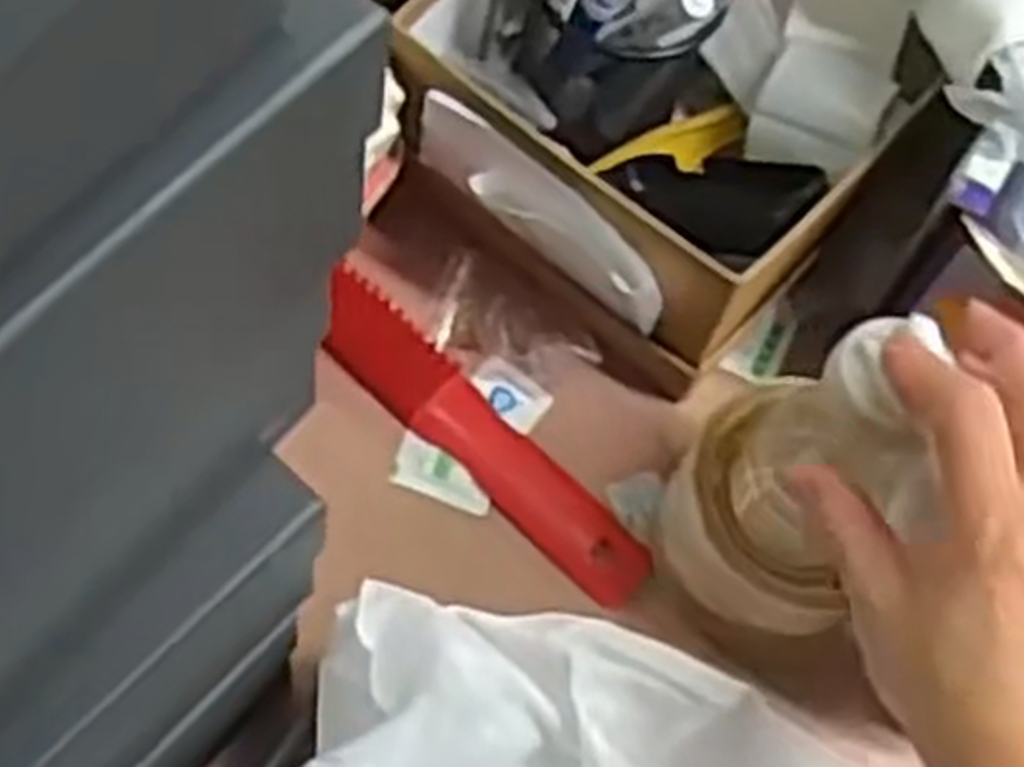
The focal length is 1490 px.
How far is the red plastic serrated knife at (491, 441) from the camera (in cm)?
65.1
